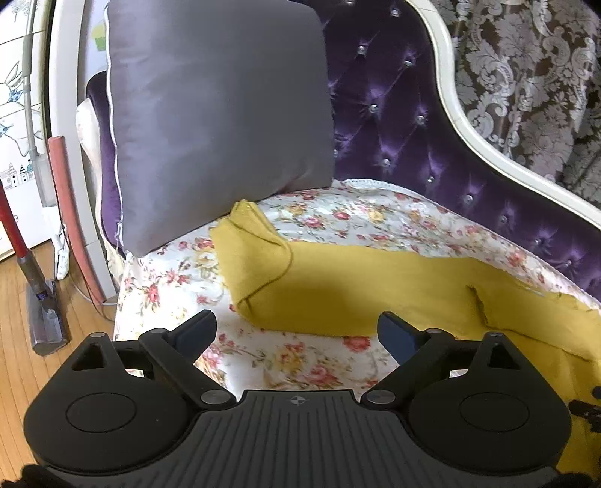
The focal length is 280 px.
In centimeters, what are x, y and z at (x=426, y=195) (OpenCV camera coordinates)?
(27.3, -11.5, 53.5)

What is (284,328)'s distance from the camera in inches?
9.20

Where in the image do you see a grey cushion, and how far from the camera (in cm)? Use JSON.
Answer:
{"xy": [218, 113], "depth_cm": 27.3}

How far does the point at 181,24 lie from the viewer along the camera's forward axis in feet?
0.707

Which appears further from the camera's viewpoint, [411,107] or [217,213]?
[411,107]

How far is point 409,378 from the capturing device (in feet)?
0.220

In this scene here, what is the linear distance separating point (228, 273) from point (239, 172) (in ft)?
0.424

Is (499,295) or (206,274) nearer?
(206,274)

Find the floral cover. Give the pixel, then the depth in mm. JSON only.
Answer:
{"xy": [286, 360], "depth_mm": 211}

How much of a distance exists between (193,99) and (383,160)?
41.0 cm

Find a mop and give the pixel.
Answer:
(38,285)

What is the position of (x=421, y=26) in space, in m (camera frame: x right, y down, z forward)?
(0.264, -0.473, 0.402)

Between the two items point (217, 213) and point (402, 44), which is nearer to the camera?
point (217, 213)

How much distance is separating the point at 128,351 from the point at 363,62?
581 millimetres

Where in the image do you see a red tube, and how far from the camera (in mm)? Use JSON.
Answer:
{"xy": [71, 218], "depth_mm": 444}

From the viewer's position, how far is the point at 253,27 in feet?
0.892

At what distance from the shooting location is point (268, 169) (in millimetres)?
350

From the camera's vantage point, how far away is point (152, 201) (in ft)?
0.858

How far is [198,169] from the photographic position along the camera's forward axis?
279mm

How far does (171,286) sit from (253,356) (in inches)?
4.39

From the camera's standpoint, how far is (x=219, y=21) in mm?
240
